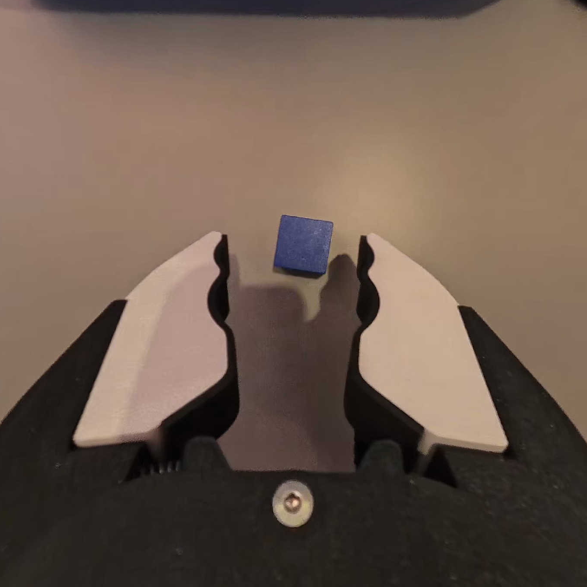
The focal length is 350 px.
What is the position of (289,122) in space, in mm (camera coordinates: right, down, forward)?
(-2, -95, 182)

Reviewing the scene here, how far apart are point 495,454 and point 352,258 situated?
13.3cm

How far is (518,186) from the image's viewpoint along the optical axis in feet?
0.577

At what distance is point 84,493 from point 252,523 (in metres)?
0.027

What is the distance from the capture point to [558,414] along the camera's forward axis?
6.8 cm

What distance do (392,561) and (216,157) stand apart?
18.6 cm

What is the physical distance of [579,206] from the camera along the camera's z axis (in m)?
0.174

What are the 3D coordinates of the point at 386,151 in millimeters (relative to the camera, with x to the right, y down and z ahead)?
(50, -78, 179)

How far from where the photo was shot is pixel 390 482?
0.179 ft

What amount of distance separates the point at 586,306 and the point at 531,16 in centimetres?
15.4

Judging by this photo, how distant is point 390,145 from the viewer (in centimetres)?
17.9

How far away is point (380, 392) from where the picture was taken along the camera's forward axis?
0.072m

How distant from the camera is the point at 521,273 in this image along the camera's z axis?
0.592 ft

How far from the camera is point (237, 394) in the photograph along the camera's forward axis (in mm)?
80

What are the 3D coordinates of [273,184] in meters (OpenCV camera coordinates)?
(-0.010, -0.062, 0.186)

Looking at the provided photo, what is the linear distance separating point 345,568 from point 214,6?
23.9 cm

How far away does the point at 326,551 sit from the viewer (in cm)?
4.9
